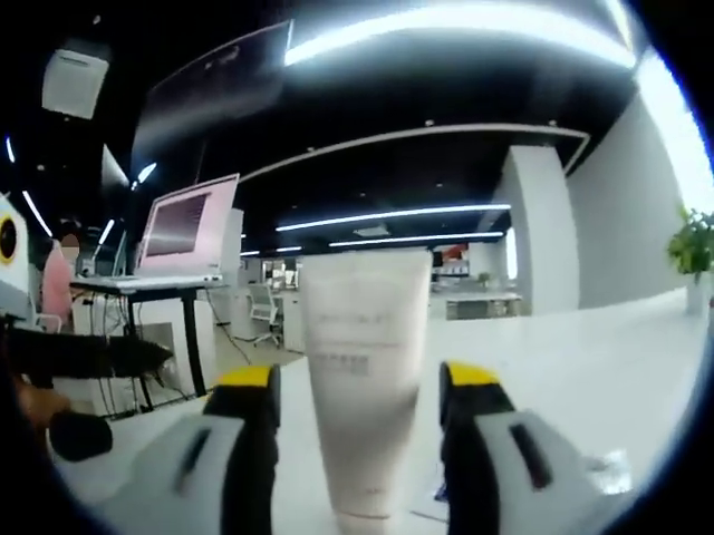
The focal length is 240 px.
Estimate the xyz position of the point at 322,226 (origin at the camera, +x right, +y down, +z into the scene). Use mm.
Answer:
(-698, -817, 4929)

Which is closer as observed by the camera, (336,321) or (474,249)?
(336,321)

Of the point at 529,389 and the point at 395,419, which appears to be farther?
the point at 529,389

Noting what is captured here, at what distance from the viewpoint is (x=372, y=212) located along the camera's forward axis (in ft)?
15.043

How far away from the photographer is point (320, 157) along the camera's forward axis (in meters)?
3.061

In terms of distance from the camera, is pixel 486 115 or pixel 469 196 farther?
pixel 469 196

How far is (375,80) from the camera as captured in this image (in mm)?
1709

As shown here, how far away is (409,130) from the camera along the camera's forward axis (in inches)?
90.62

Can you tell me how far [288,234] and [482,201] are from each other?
4185 millimetres

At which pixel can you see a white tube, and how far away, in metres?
(367, 379), 0.092 metres

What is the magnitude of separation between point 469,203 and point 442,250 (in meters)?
1.217

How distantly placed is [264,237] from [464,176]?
440.6 centimetres

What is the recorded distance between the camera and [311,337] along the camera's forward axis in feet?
0.332

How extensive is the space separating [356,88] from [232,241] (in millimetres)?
3331

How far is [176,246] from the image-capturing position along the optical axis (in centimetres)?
42.8

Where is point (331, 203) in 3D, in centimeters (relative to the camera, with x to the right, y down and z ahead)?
(-46.1, -119.8, 442.7)

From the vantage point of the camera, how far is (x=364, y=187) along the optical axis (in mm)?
3846

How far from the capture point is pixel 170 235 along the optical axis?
0.442 metres
